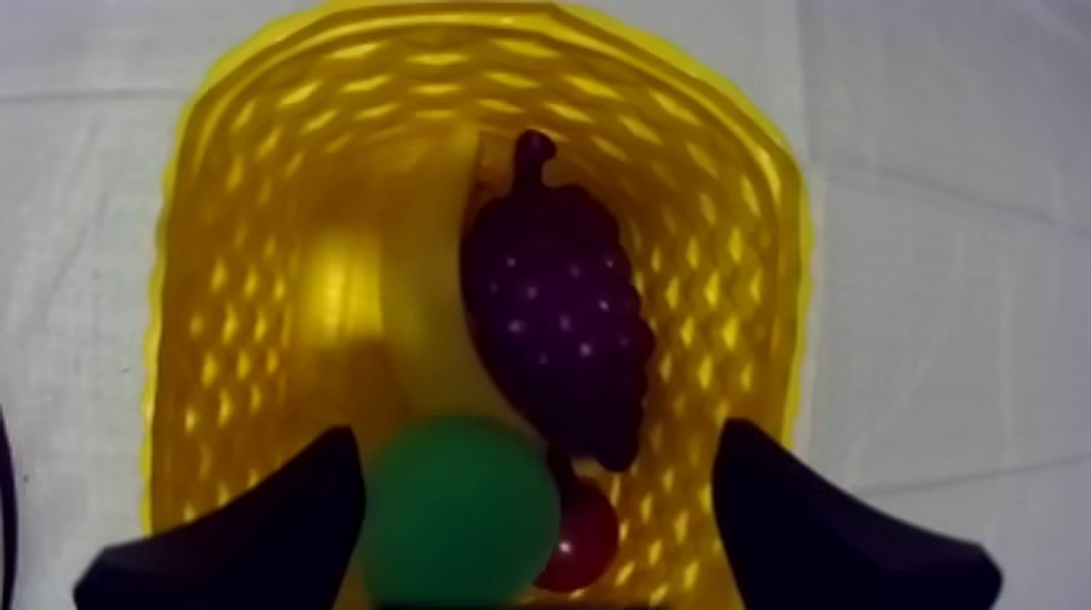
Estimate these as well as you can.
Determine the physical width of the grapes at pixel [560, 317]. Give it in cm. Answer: 6.0 centimeters
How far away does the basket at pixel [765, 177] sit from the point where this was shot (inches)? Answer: 7.5 inches from the camera.
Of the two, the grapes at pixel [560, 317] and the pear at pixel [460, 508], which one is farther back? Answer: Looks like the grapes.
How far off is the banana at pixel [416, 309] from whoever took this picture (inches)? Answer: 8.9 inches or so.
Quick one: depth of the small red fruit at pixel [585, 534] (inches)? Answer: Depth: 8.9 inches.
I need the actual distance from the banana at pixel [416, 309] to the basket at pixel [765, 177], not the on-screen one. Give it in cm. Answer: ~12.9 centimeters
